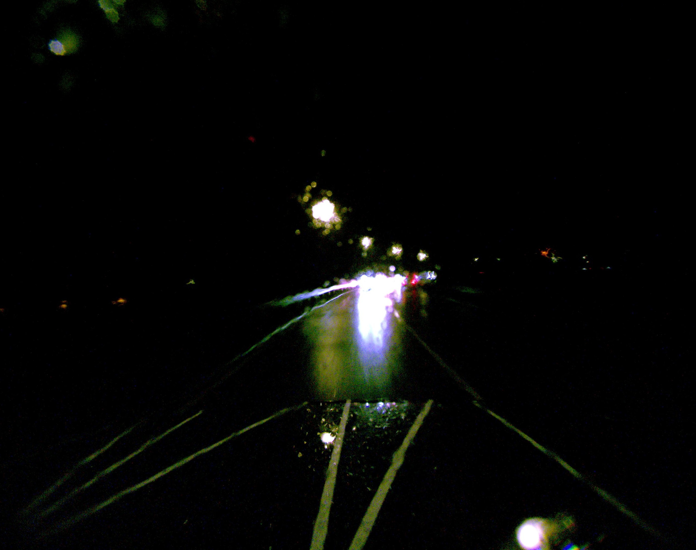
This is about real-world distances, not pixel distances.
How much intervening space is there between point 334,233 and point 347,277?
35104mm

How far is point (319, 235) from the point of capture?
19.7m

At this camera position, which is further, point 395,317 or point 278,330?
point 395,317

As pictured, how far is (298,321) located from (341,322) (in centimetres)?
161

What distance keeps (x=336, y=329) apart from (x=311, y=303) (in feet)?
26.0

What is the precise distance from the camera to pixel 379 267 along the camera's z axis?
210ft

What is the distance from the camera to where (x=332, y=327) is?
8097 millimetres

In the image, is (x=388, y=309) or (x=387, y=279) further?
(x=387, y=279)

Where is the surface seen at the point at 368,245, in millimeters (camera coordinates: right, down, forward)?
(3382, -5669, 42907)

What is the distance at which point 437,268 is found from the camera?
46.9 metres

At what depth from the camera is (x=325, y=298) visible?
1807 cm

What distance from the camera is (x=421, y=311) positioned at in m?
11.4

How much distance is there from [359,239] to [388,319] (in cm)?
3535

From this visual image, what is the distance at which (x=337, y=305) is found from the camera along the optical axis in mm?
14088

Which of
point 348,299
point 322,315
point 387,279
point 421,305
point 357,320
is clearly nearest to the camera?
point 357,320

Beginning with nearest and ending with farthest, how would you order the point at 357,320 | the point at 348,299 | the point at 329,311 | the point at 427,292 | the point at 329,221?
the point at 357,320 → the point at 329,311 → the point at 348,299 → the point at 329,221 → the point at 427,292

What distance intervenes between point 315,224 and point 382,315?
10736 millimetres

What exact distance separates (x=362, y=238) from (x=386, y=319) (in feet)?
117

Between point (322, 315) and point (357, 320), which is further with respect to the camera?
point (322, 315)

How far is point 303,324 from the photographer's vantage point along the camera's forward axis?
887 cm

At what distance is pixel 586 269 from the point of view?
12705 mm

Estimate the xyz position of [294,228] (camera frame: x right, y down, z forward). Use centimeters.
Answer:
(-436, -395, 1952)

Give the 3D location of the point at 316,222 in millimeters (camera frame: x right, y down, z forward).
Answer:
(-2473, -4206, 18710)
